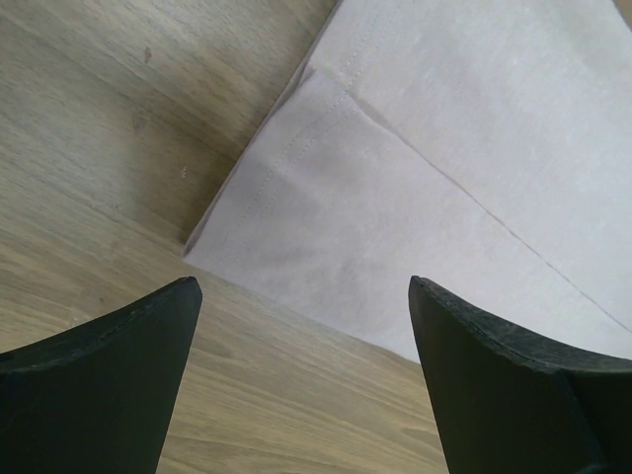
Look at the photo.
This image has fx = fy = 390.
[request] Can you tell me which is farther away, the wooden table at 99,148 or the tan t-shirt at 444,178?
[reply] the tan t-shirt
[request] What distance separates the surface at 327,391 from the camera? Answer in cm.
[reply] approximately 24.4 centimeters
